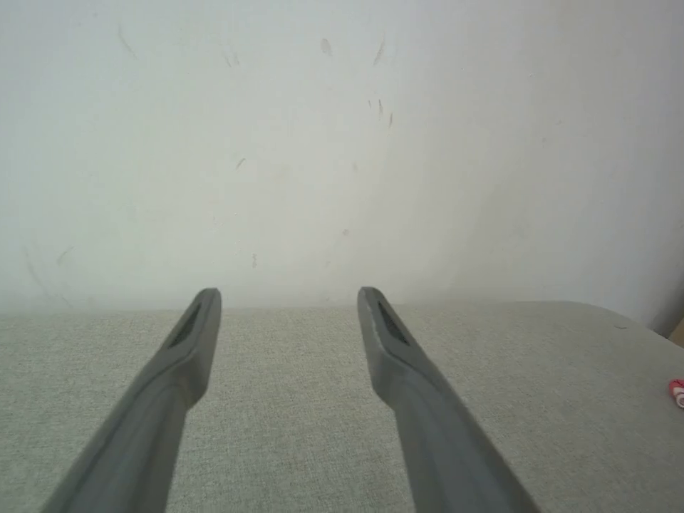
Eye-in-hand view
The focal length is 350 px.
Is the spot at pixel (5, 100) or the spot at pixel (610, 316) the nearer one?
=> The spot at pixel (5, 100)
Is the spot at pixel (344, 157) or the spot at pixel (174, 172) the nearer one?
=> The spot at pixel (174, 172)
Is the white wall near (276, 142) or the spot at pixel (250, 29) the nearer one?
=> The spot at pixel (250, 29)
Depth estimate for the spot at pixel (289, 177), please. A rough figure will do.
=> 43 cm
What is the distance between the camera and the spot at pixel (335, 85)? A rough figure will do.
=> 40 cm
